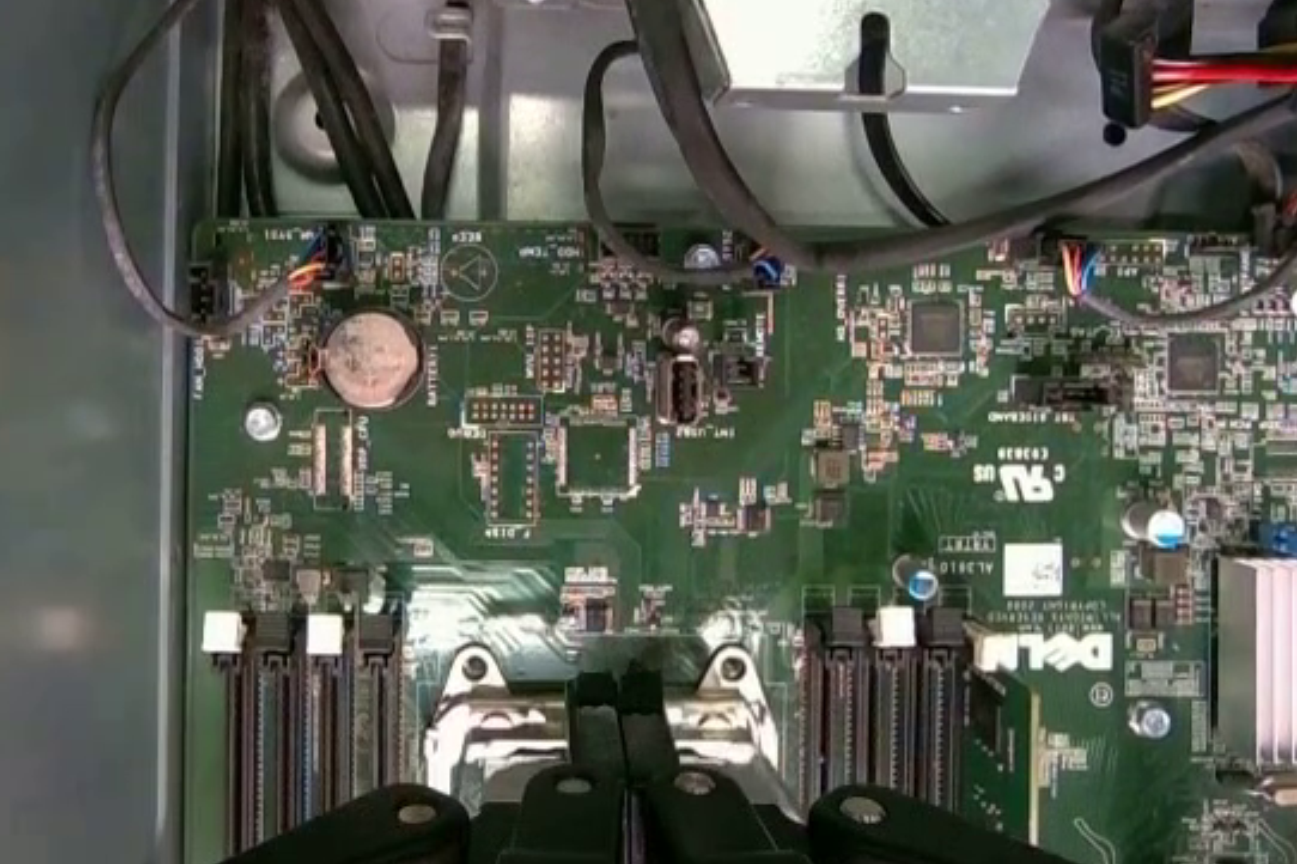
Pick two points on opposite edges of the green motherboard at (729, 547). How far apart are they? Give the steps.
Physical size ~ 23.6 cm
Edges: (191, 545), (1265, 550)
Apparent size = sqrt((1265 - 191)**2 + (550 - 545)**2) = 1074 px
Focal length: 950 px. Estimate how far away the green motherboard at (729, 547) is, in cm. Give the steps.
Depth = focal length * physical size / apparent size = 950 * 23.6 / 1074 = 20.9 cm
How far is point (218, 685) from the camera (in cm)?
20.2
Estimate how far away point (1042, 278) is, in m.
0.21
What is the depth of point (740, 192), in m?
0.15
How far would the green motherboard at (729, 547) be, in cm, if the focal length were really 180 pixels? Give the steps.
Depth = focal length * physical size / apparent size = 180 * 23.6 / 1074 = 4.0 cm
